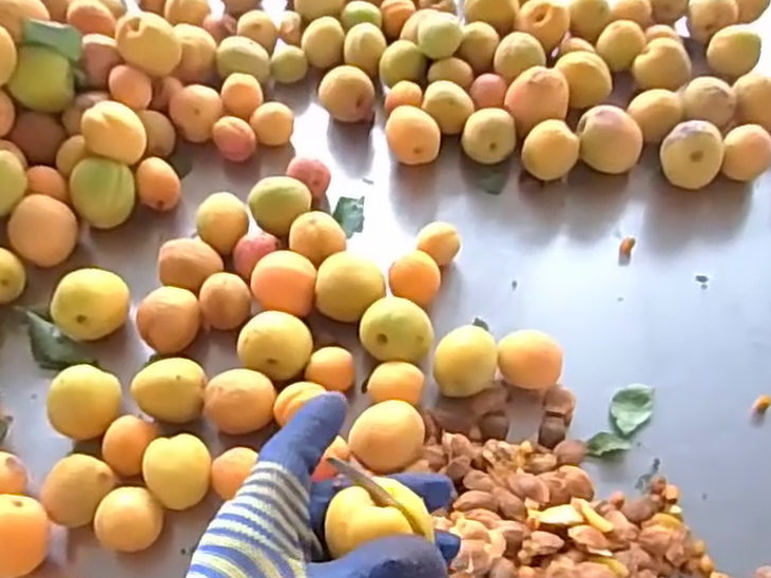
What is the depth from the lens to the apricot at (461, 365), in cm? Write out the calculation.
Edges: (465, 325), (464, 399)
True size parallel to the image plane ≈ 4.8 cm
Size in pixels = √((465 − 464)² + (399 − 325)²) = 74 px
Focal length ≈ 790 px
Depth = focal length × true size ÷ size in pixels = 790 × 4.8 ÷ 74 = 51.2 cm
